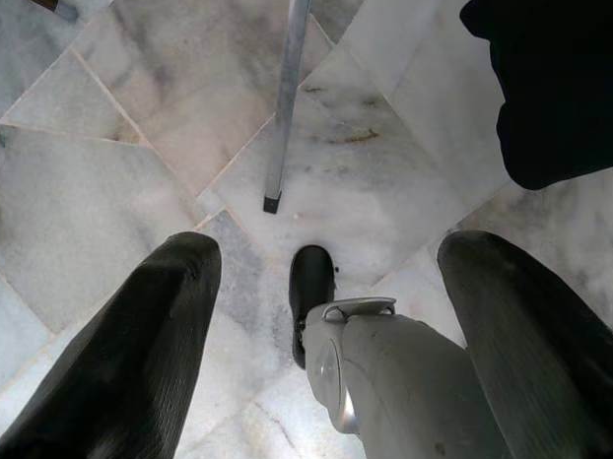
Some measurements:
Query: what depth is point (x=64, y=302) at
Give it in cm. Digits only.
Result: 62.4
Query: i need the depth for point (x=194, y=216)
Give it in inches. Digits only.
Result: 24.8
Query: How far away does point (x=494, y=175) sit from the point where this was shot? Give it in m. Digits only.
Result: 0.651
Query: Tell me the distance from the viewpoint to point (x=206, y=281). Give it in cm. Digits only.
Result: 8.7
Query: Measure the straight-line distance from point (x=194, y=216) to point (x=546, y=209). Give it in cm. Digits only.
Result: 57.6
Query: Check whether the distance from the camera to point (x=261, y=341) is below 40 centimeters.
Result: no
